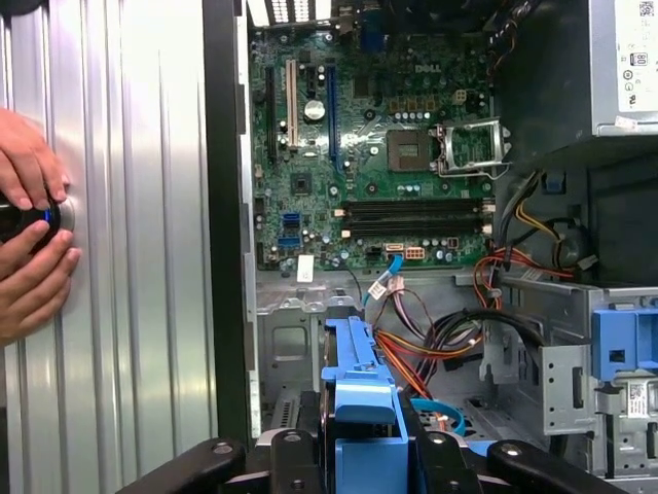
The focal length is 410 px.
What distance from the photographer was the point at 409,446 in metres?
0.112

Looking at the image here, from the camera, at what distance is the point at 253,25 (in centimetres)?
40.0

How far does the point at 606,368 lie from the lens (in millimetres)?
266

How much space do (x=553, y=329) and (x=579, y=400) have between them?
0.058 m

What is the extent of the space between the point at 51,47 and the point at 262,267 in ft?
1.039

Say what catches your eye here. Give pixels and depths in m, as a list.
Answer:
- motherboard (381,155): 0.413 m

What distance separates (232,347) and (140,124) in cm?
28.9

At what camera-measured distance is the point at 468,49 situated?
41.2cm

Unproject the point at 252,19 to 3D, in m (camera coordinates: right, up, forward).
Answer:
(-0.074, 0.226, 0.391)

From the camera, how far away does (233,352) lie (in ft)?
0.839

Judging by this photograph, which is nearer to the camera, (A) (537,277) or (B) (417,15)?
(B) (417,15)

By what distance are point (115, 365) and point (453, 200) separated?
392 mm

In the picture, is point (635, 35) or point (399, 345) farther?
point (399, 345)

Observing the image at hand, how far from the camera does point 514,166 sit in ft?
1.284

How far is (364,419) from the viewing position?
0.113 meters

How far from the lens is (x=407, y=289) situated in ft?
1.378

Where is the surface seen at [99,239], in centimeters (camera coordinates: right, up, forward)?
(-24.1, 1.3, 42.3)

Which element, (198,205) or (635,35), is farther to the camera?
(198,205)
